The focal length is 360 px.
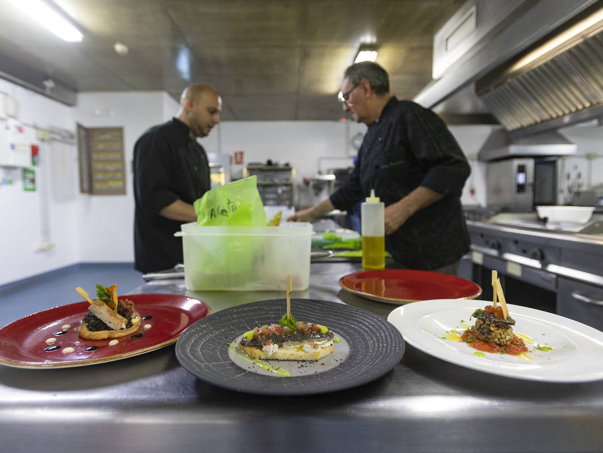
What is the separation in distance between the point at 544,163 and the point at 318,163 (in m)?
3.87

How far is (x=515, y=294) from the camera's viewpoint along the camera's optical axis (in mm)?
2526

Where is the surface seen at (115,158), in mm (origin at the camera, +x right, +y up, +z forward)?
(-2928, 1072, 5619)

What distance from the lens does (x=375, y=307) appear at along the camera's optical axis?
84 cm

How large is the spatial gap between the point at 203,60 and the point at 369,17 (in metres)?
2.01

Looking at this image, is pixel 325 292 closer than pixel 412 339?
No

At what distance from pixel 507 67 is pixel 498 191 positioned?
12.1 feet

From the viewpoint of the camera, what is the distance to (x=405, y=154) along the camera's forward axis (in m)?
1.63

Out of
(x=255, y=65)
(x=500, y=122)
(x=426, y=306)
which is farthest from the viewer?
(x=255, y=65)

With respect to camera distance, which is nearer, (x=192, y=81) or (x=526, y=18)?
(x=526, y=18)

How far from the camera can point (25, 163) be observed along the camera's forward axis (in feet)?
14.7

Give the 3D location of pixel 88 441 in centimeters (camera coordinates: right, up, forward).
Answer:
(-25, -25, 41)

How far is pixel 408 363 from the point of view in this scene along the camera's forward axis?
548mm

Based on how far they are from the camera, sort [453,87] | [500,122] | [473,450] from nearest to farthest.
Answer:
[473,450]
[453,87]
[500,122]

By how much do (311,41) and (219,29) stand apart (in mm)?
962

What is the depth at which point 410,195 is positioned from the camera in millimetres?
1460

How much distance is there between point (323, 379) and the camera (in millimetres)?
445

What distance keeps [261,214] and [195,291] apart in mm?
288

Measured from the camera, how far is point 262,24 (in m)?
3.41

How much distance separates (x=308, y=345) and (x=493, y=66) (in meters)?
2.22

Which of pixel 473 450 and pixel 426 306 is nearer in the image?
pixel 473 450

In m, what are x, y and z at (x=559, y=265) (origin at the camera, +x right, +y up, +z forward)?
(1.50, -0.23, 2.07)

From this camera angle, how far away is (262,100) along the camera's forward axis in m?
5.83
